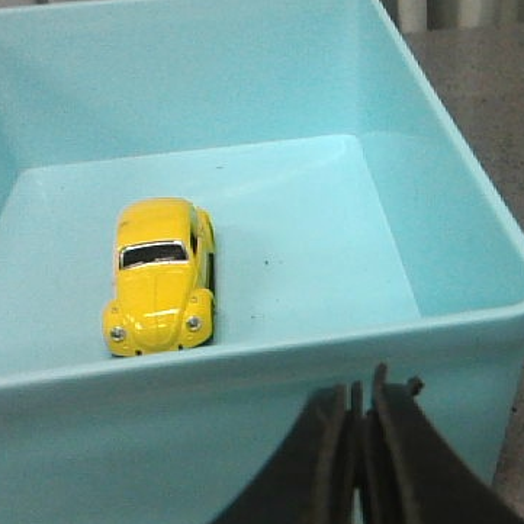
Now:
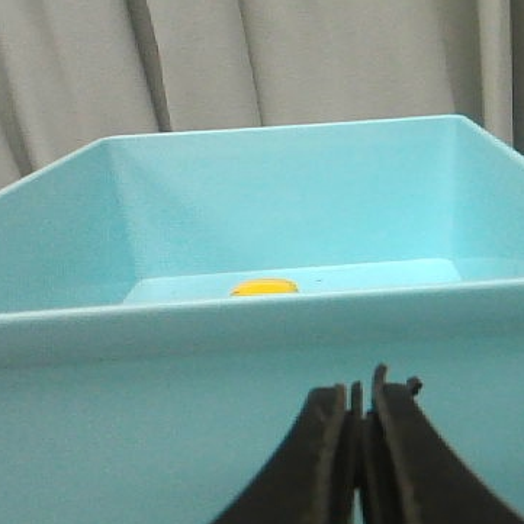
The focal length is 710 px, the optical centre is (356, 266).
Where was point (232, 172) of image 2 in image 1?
[111, 49]
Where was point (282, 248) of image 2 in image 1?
[177, 130]
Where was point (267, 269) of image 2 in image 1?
[164, 152]
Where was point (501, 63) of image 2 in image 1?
out of view
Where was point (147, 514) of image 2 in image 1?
out of view
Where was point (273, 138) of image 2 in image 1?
[153, 9]
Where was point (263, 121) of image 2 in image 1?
out of view
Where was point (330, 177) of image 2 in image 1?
[222, 52]
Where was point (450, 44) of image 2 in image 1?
out of view
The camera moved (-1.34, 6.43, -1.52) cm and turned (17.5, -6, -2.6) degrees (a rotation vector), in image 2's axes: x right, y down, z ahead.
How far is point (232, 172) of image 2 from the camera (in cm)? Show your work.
In image 1: (111, 49)
Lens distortion: small
Corrected for the turn = (111, 49) rotated by (-17.5, 6, 2.6) degrees = (205, 267)
Shift in y = 267 - 172 = 95 px
Pixels from centre = 267 - 266 = 1 px
Depth = (focal length * move down - pixels from centre * move ahead) / shift = (710 * 6.43 - 1 * (-1.52)) / 95 = (4565.3 - (-1.52)) / 95 = 4566.82 / 95 = 48.1 cm
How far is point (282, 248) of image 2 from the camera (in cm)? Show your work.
In image 1: (177, 130)
Lens distortion: small
Corrected for the turn = (177, 130) rotated by (-17.5, 6, 2.6) degrees = (258, 343)
Shift in y = 343 - 248 = 95 px
Pixels from centre = 343 - 266 = 77 px
Depth = (focal length * move down - pixels from centre * move ahead) / shift = (710 * 6.43 - 77 * (-1.52)) / 95 = (4565.3 - (-117.04)) / 95 = 4682.34 / 95 = 49.3 cm
